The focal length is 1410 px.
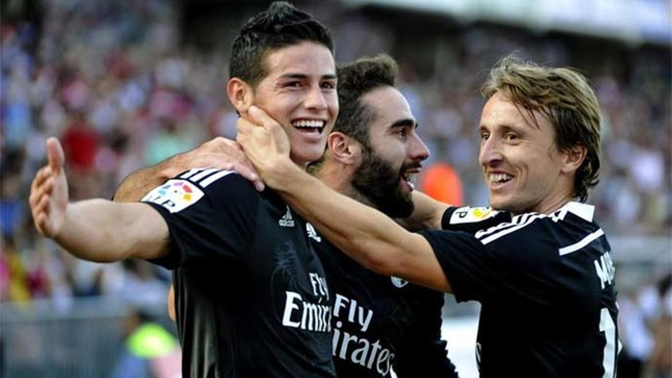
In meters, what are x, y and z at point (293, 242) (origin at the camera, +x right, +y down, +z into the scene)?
(-0.14, 0.18, 4.68)

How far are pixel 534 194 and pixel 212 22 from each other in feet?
59.2

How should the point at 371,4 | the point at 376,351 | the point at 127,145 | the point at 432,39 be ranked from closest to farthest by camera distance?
the point at 376,351
the point at 127,145
the point at 371,4
the point at 432,39

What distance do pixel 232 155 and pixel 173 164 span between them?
0.77ft

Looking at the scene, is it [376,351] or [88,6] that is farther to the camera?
[88,6]

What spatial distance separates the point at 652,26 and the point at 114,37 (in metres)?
17.8

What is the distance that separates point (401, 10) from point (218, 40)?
4445mm

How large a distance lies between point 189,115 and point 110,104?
4.50ft

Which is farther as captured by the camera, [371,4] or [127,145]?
[371,4]

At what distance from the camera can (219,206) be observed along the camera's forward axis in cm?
438

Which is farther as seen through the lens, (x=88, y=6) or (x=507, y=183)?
(x=88, y=6)

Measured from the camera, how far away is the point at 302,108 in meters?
4.84

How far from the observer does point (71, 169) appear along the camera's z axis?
1284 centimetres

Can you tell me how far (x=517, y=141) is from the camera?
523 cm

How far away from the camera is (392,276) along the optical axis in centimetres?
512

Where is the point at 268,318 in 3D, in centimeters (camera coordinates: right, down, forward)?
(-22, 41, 448)

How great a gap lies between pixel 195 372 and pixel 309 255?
57 cm

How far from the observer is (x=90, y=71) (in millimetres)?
14977

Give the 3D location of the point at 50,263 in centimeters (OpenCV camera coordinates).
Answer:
(-231, 60, 1138)

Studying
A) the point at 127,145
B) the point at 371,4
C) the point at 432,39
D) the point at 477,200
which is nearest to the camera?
the point at 127,145

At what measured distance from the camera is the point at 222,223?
14.3 ft

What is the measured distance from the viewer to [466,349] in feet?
33.2

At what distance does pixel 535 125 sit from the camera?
205 inches
